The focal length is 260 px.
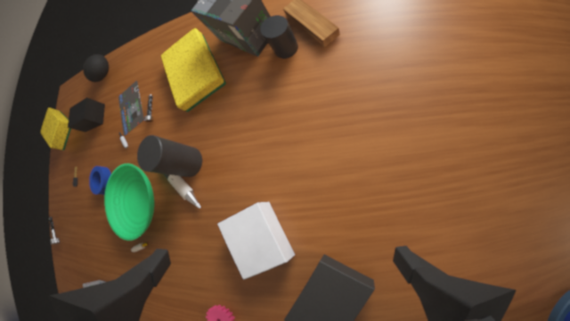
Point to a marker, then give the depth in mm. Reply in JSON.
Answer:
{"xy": [183, 188], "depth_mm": 316}

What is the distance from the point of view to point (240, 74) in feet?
1.088

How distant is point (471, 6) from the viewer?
0.252 metres

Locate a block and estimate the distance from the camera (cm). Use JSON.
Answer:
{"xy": [312, 21], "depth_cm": 29.5}

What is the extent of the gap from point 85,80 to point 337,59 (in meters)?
0.545

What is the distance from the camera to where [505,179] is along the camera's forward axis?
223 mm

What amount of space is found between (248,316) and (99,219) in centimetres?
31.9

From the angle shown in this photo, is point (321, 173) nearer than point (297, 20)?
Yes

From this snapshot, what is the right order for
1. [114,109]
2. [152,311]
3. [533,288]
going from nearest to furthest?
1. [533,288]
2. [152,311]
3. [114,109]

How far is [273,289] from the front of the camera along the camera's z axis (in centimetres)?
28.2

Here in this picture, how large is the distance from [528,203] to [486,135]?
100mm

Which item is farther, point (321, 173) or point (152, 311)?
point (152, 311)

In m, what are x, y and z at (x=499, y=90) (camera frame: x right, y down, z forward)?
(0.260, -0.085, 0.234)

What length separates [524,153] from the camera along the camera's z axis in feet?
0.713

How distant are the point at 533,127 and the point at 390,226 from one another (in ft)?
0.741

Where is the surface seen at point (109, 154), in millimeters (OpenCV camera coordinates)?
(-310, -10, 391)

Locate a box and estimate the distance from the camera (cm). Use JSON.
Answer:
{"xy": [256, 240], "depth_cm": 25.9}

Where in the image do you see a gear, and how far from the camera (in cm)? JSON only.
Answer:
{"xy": [219, 314], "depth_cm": 28.7}

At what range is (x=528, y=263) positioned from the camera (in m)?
0.197

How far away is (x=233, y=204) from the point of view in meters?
0.310

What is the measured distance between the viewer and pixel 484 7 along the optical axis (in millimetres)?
246

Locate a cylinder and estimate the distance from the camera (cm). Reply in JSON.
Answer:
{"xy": [168, 157], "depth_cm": 26.5}
